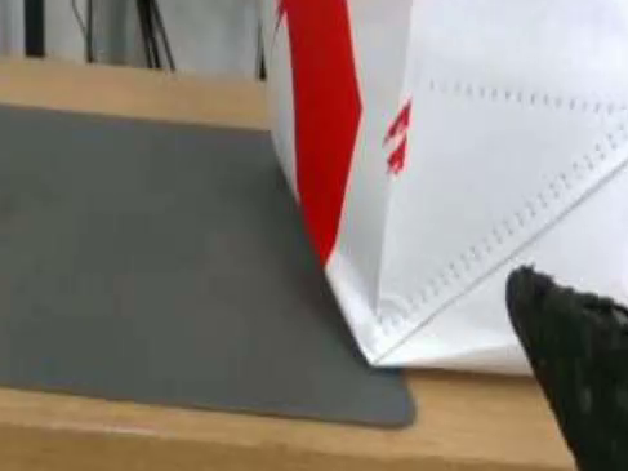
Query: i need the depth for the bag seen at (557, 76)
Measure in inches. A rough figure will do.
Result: ~11 inches
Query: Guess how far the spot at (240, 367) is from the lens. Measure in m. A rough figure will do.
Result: ~0.29 meters
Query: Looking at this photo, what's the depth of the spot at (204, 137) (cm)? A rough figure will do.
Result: ~59 centimeters
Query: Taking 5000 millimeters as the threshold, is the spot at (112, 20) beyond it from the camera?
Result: no
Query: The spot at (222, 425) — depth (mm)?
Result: ~254 millimeters
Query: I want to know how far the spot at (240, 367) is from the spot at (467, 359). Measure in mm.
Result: ~101 millimeters
